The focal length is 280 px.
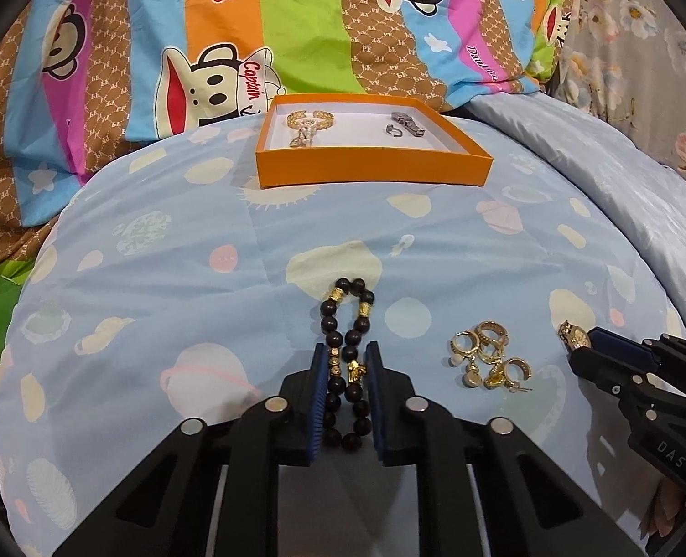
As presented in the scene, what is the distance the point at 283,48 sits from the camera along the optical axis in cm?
33.7

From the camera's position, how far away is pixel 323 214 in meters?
0.191

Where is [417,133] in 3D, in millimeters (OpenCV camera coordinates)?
(91, -177, 302)

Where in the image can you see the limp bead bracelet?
[346,347]

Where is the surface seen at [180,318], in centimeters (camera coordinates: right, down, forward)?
(-8.9, 2.2, 13.4)

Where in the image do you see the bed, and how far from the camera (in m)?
(163, 301), 0.140 m

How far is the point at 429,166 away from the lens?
0.706 feet

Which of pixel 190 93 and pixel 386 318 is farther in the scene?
pixel 190 93

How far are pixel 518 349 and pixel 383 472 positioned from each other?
9.6 cm

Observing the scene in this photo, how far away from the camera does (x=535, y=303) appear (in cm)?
14.8

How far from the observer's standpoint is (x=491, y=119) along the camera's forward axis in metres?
0.382

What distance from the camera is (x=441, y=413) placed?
7.0cm

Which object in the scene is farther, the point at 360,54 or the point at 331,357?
the point at 360,54

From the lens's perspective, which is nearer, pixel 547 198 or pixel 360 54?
pixel 547 198

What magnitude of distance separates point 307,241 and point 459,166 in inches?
6.03

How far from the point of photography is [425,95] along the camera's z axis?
0.389m

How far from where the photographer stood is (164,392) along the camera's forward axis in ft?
0.352

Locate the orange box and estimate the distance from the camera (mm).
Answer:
(373, 165), 210 mm

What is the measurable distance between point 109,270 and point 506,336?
0.261 metres

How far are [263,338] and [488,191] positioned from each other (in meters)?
0.230
